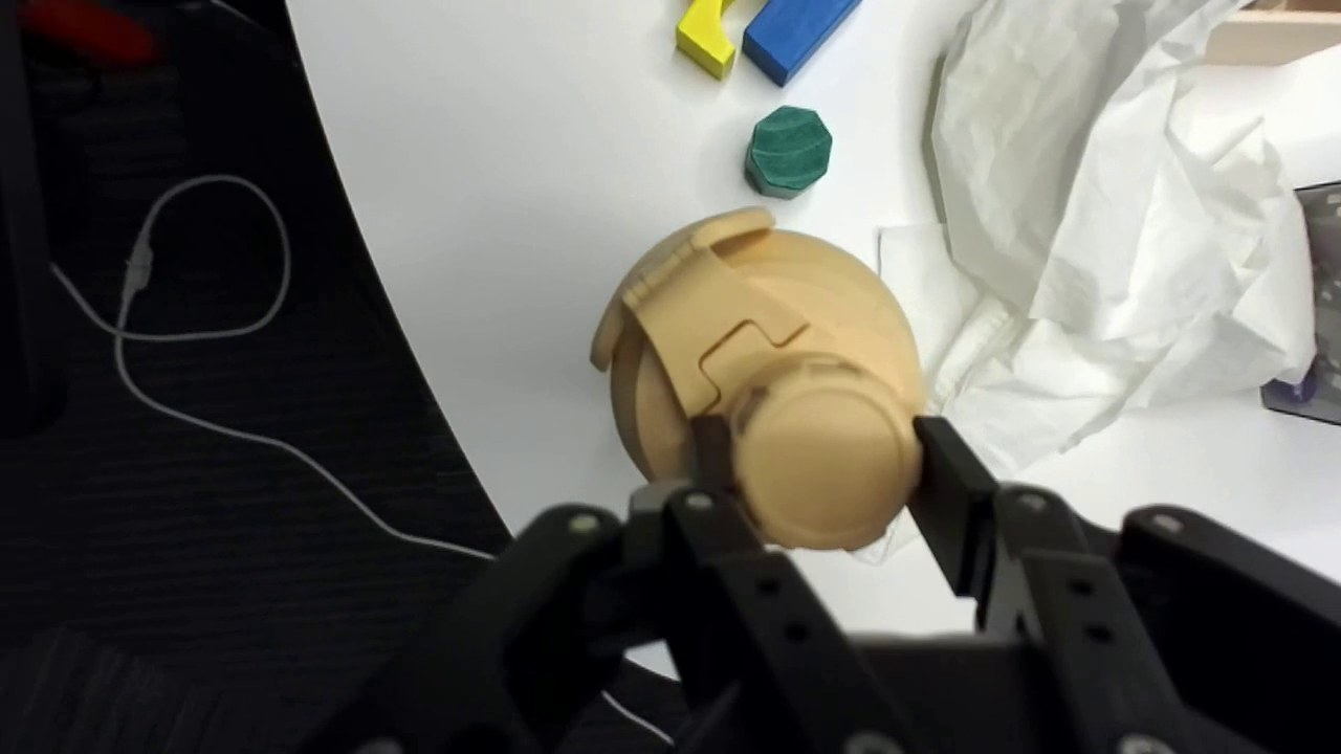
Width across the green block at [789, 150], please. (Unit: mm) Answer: 40 mm
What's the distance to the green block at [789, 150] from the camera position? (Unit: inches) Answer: 15 in or so.
